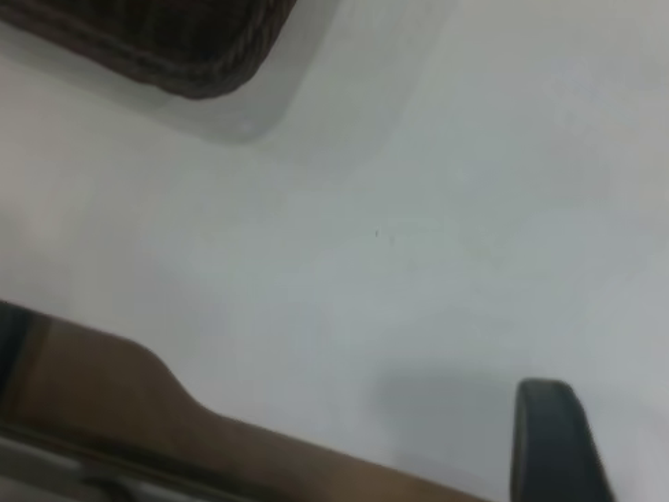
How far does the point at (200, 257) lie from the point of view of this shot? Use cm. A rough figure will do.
50cm

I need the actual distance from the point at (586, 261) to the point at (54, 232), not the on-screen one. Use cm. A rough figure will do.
31cm

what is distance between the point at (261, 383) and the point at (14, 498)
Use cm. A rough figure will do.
44cm

